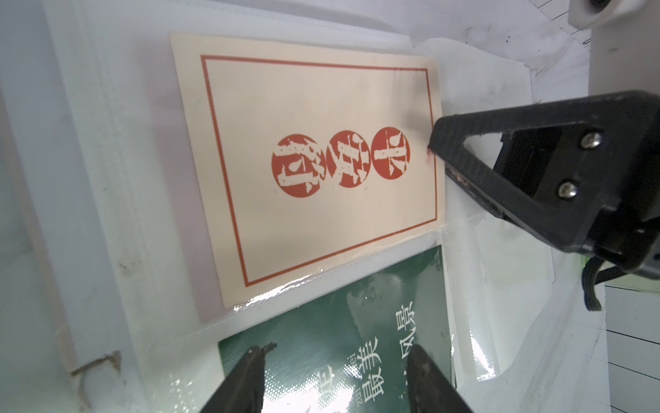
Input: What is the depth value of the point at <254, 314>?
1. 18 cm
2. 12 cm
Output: 2
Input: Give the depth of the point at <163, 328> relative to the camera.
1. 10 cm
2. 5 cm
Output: 1
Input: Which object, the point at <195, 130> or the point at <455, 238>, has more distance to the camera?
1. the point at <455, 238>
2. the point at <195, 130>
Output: 1
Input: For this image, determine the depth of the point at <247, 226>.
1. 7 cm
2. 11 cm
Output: 2
